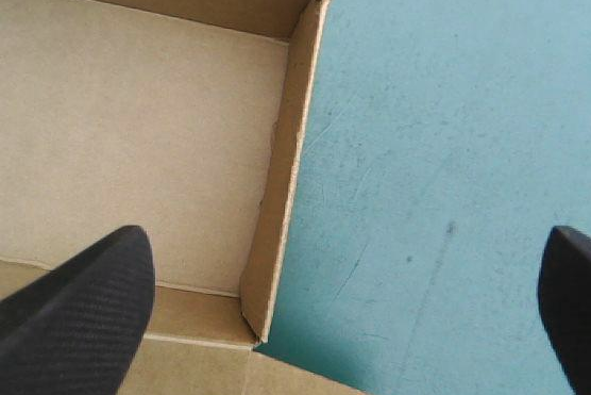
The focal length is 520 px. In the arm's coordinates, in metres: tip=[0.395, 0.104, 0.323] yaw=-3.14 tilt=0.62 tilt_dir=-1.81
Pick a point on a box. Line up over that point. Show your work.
Box: at (159, 52)
Where the gripper would land: (277, 256)
Gap right in the image ≈ -0.087 m
Gap up in the image ≈ 0.134 m
Image right, in the arm's axes = (cos(yaw), sin(yaw)) = (cos(-3.14), sin(-3.14)) = (-1.000, -0.002)
Image up, in the arm's axes = (-sin(yaw), cos(yaw)) = (0.002, -1.000)
Move = gap right × image right + gap up × image up = -0.087 × (-1.000, -0.002) + 0.134 × (0.002, -1.000) = (0.087, -0.134) m
Goal = tip + move = (0.395, 0.104) + (0.087, -0.134) = (0.482, -0.030) m
Length of the move = √(0.087² + (-0.134)²) = 0.160 m
Lined up already (within 0.02 m)? 0.160 ≥ 0.02, so no
